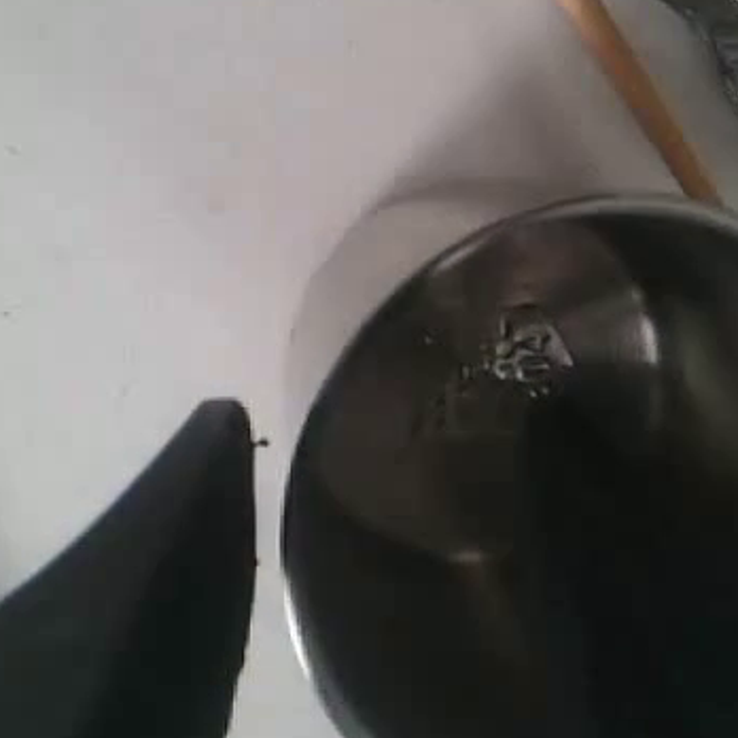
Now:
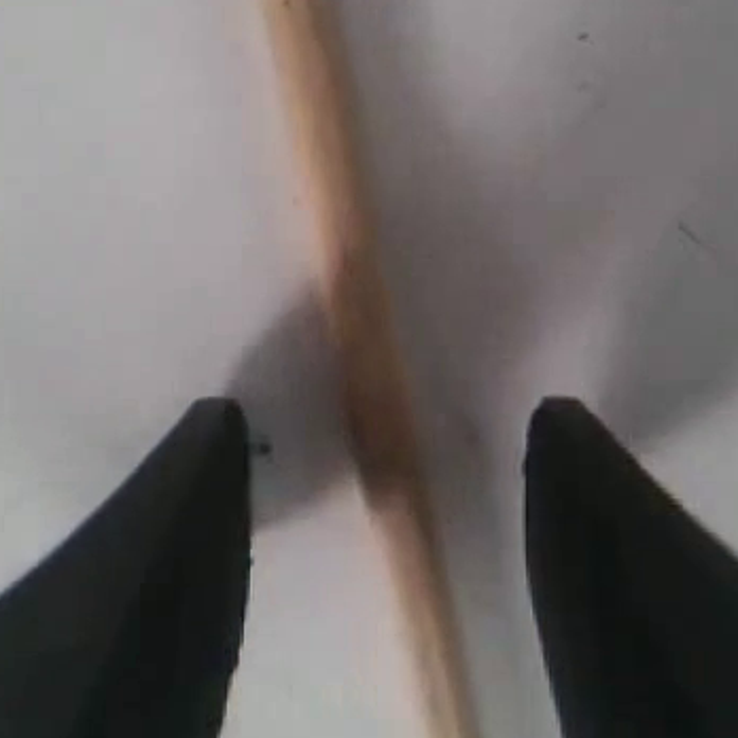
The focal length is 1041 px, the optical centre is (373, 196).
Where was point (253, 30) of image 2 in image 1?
out of view
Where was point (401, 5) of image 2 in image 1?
out of view
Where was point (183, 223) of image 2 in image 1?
out of view
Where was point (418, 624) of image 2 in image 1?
out of view
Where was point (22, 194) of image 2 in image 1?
out of view
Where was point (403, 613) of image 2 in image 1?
out of view
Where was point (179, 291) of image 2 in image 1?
out of view
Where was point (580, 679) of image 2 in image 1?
on the gripper
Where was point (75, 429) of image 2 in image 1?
out of view
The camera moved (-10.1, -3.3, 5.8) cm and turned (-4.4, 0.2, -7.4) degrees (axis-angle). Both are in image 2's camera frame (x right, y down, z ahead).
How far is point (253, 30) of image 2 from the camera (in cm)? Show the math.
Same point in image 1: out of view, so can't triangulate
Depth by eye ≈ 11.7 cm
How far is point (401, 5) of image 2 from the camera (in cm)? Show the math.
Same point in image 1: out of view, so can't triangulate
Depth by eye ≈ 11.9 cm
